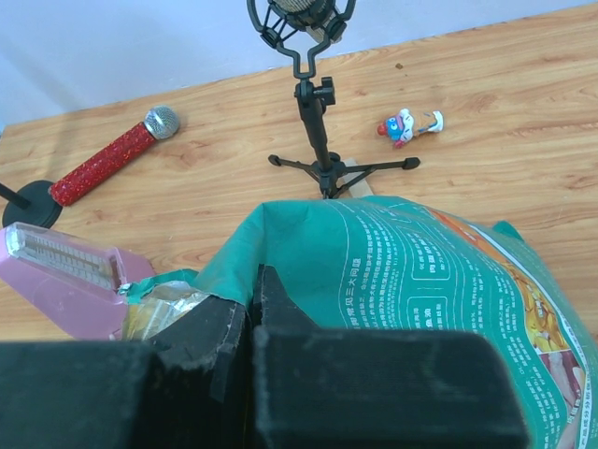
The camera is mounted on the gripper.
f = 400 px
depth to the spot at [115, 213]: 59.9 centimeters.
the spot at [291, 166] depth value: 53.4 centimeters.
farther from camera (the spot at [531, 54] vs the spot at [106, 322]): The spot at [531, 54].
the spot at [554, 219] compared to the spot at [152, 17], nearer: The spot at [554, 219].
